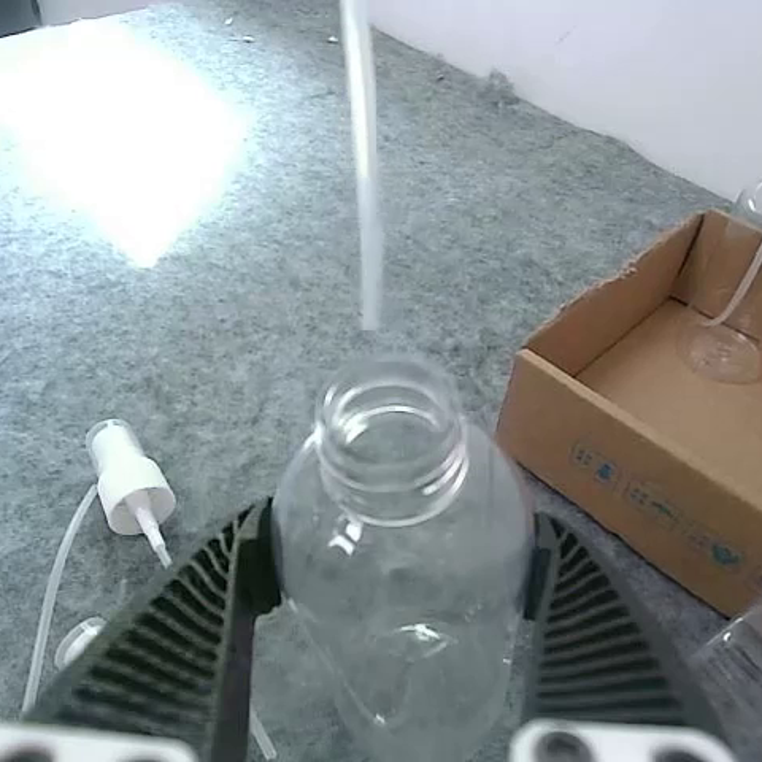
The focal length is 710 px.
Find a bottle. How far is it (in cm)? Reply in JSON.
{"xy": [402, 516], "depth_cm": 10.0}
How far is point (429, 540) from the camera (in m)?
0.103
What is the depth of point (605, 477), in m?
0.242
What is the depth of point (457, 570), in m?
0.106
